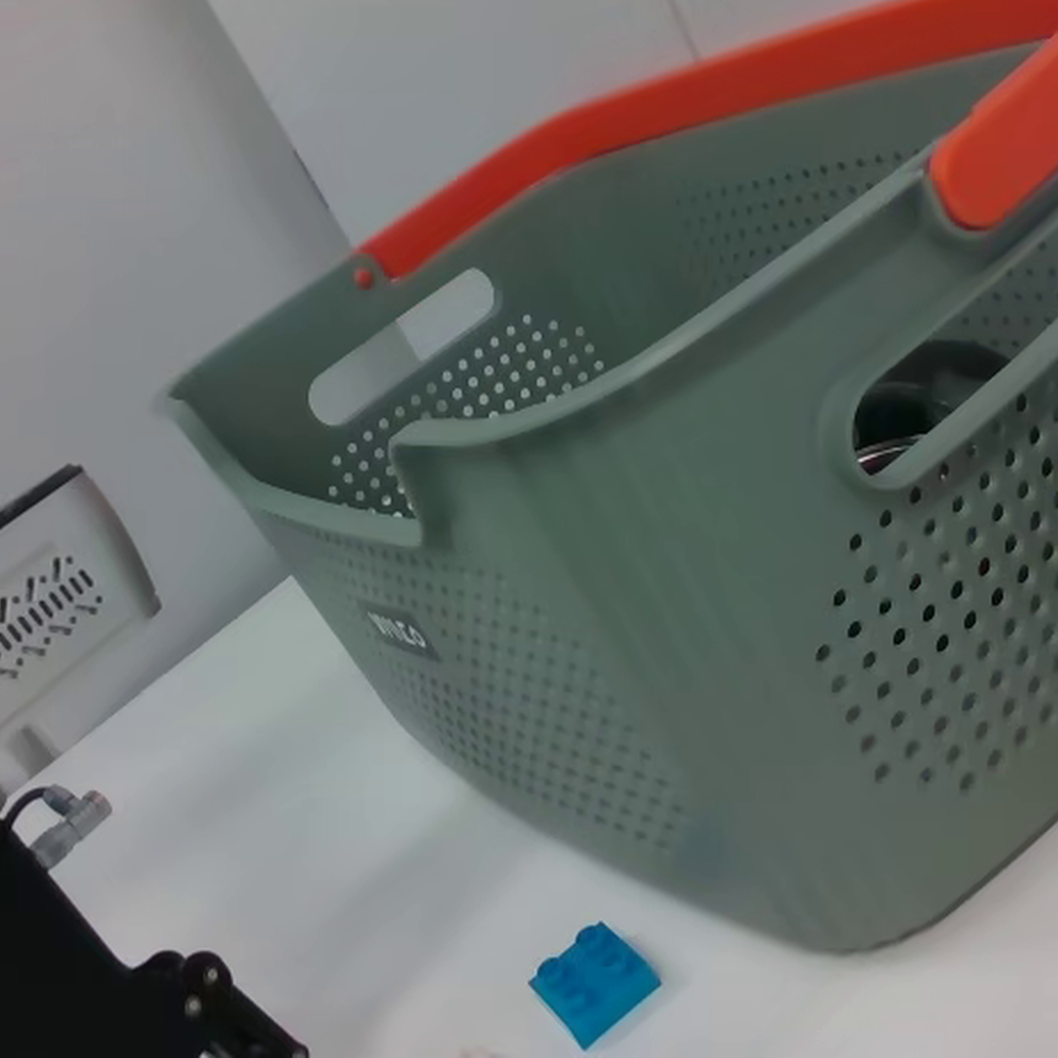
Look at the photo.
- Which one is less deep in the scene, the grey-green storage bin or the blue block?
= grey-green storage bin
- Is the blue block more than 2 cm in width? Reply YES or NO.
= YES
